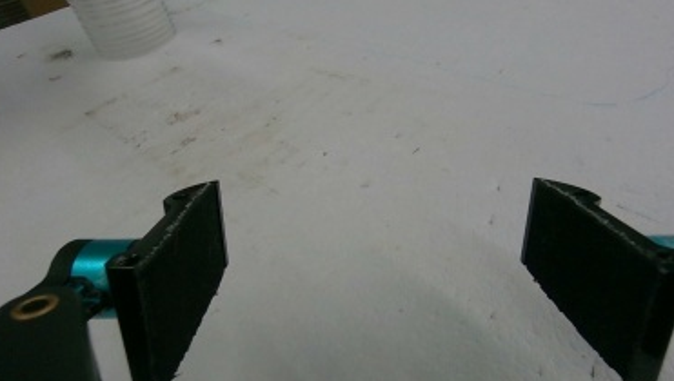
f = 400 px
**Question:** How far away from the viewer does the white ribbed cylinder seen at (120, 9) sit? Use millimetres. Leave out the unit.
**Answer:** 303

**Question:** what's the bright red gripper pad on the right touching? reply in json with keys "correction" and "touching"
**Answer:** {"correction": "the pad on the right is black, not bright red", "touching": "no object is held against it"}

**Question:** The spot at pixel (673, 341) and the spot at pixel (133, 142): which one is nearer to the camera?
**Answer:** spot at pixel (673, 341)

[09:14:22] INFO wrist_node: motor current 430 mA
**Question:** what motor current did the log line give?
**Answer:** the log gave a motor current of 430 mA.

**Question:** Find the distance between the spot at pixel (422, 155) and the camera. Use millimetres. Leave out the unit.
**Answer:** 188

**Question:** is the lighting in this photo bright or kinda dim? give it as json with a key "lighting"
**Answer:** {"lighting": "kinda dim"}

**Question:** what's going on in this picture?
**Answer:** an open gripper with two black pads is over a smudged white surface, with a whitish ribbed object near the top left.

